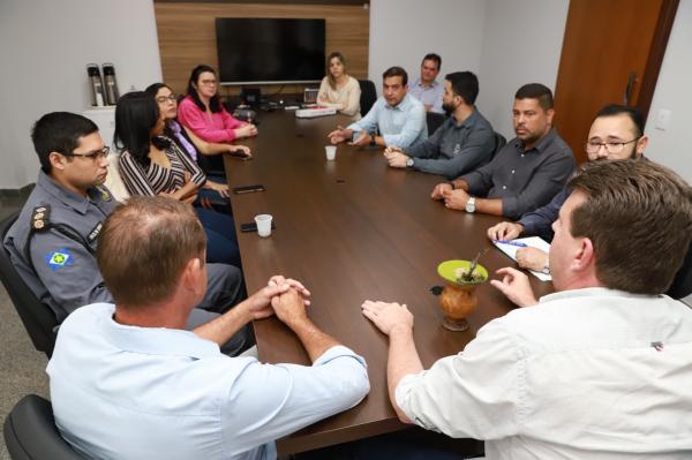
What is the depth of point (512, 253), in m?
1.735
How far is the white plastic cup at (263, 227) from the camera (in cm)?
177.8
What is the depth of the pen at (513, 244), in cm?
175.3
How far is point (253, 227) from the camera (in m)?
1.878
